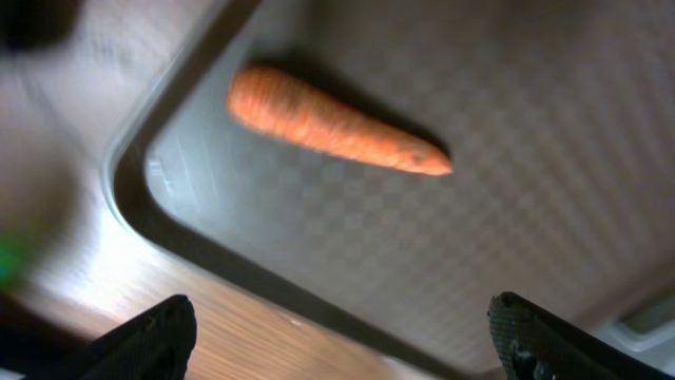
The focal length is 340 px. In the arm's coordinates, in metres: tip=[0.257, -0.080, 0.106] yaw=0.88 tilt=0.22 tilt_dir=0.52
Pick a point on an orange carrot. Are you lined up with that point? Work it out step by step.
Orange carrot: pixel (291, 112)
Where the gripper would land: (296, 147)
Error right in the image ≈ -0.004 m
Error up in the image ≈ 0.029 m
Image right, in the arm's axes = (cos(yaw), sin(yaw)) = (cos(0.88), sin(0.88)) = (0.637, 0.771)
Image up, in the arm's axes = (-sin(yaw), cos(yaw)) = (-0.771, 0.637)
Move = error right × image right + error up × image up = -0.004 × (0.637, 0.771) + 0.029 × (-0.771, 0.637) = (-0.025, 0.015) m
Target = tip + move = (0.257, -0.080) + (-0.025, 0.015) = (0.232, -0.065) m
Length of the move = √((-0.025)² + 0.015²) = 0.029 m
Lined up (within 0.02 m)? 0.029 ≥ 0.02, so no
